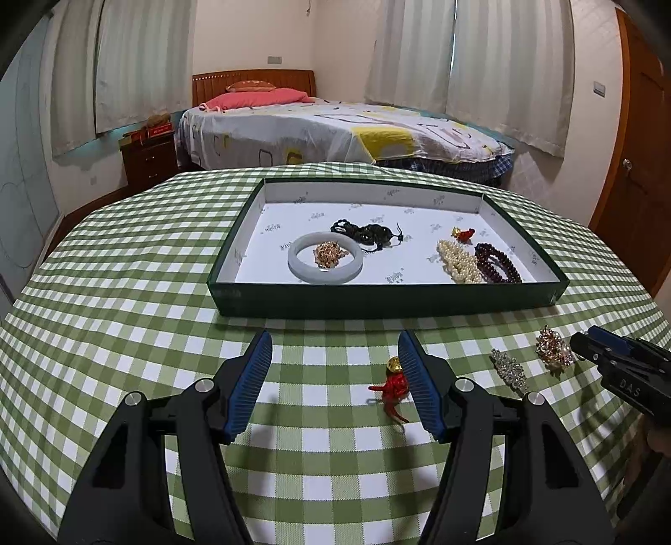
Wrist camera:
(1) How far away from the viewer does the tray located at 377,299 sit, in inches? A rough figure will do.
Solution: 7 in
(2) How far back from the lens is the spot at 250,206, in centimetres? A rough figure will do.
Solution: 27 cm
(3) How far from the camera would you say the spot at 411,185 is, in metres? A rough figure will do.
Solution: 0.34 m
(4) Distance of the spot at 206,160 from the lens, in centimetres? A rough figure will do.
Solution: 138 cm
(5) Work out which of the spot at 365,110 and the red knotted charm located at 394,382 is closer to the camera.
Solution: the red knotted charm located at 394,382
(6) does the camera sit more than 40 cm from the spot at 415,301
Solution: nope
